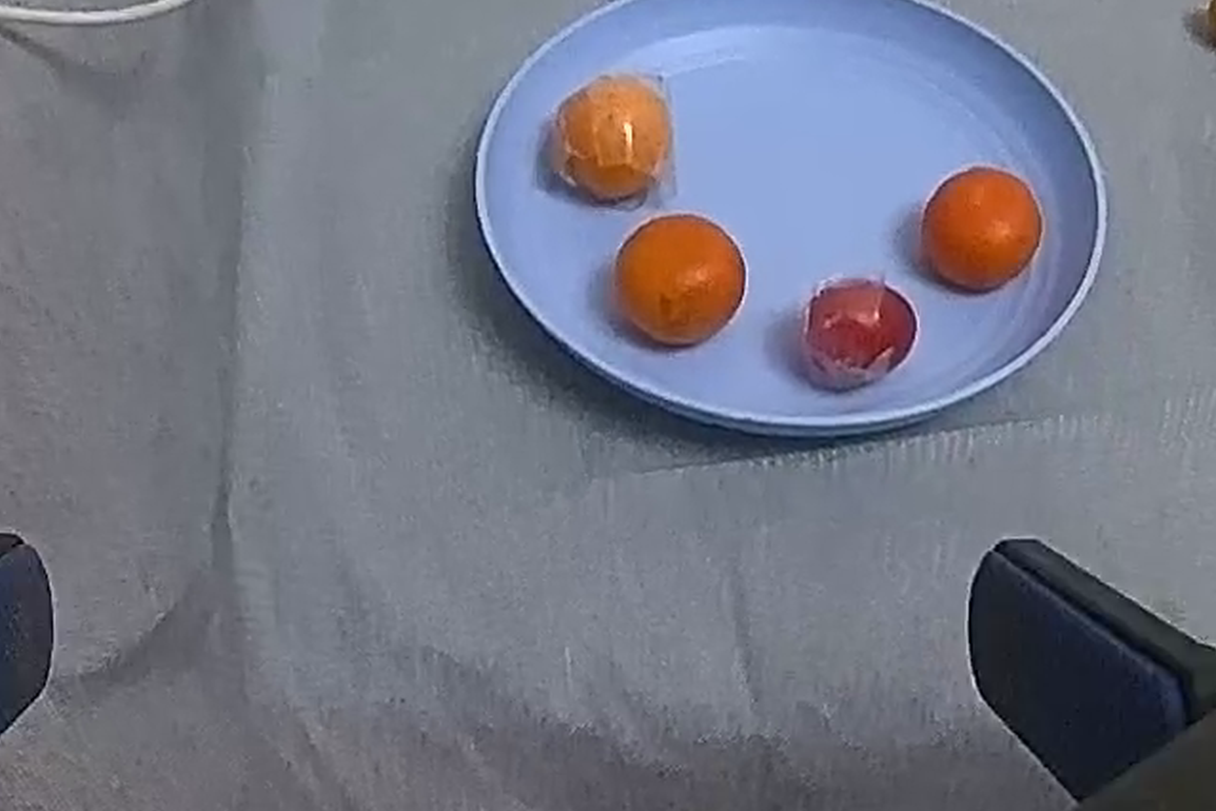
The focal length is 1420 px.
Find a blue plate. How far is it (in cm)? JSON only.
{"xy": [1020, 82], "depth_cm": 46.2}
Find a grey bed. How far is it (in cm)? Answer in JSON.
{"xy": [183, 273], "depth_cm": 38.5}
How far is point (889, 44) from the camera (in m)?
0.493
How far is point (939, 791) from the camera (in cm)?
32.6
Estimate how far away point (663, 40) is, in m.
0.503
